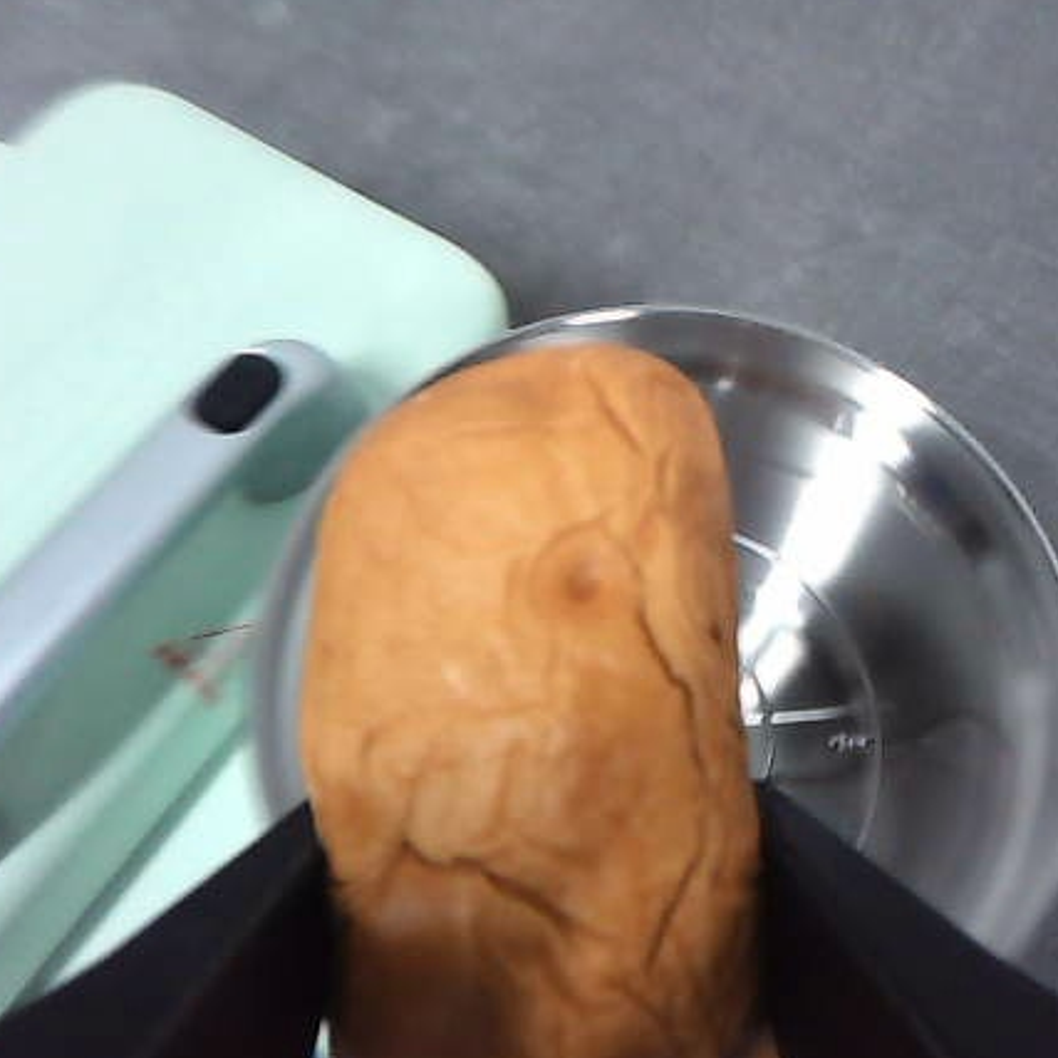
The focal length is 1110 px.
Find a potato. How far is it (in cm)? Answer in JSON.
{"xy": [546, 747], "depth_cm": 10.2}
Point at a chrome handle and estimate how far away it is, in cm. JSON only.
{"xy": [63, 638], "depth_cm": 23.0}
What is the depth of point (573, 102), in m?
0.459
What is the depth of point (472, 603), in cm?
10.7
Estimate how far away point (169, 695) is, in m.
0.264
